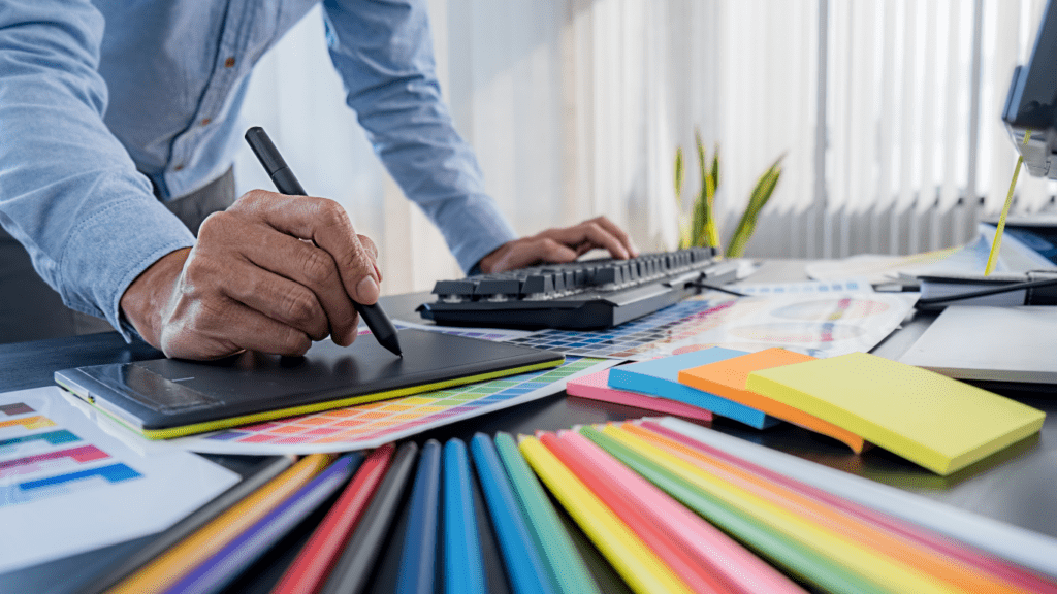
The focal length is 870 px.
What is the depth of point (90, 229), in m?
0.528
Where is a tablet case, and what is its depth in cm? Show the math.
Pixel: (288, 380)
Opposite edges: (59, 384), (558, 354)
Size in pixels = √((558 − 59)² + (384 − 354)²) = 500 px
Physical size ≈ 22.8 cm
Depth = focal length × physical size ÷ size in pixels = 870 × 22.8 ÷ 500 = 39.7 cm
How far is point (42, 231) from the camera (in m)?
0.543
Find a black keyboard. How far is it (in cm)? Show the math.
Pixel: (576, 292)
Opposite edges: (421, 310), (735, 272)
Size in pixels = √((735 − 421)² + (310 − 272)²) = 316 px
Physical size ≈ 22.3 cm
Depth = focal length × physical size ÷ size in pixels = 870 × 22.3 ÷ 316 = 61.4 cm
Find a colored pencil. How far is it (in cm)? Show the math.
Pixel: (794, 524)
Opposite edges: (604, 429), (959, 591)
Size in pixels = √((959 − 604)² + (591 − 429)²) = 390 px
Physical size ≈ 10.2 cm
Depth = focal length × physical size ÷ size in pixels = 870 × 10.2 ÷ 390 = 22.8 cm
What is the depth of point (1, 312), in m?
0.866
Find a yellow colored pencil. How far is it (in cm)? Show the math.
Pixel: (221, 529)
Opposite edges: (108, 593), (335, 456)
Size in pixels = √((335 − 108)² + (593 − 456)²) = 265 px
Physical size ≈ 7.2 cm
Depth = focal length × physical size ÷ size in pixels = 870 × 7.2 ÷ 265 = 23.6 cm
